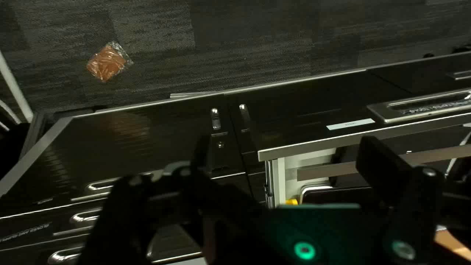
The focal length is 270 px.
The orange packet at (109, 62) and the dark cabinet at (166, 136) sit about 23 in from each other.
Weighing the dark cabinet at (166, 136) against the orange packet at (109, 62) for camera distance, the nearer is the dark cabinet.
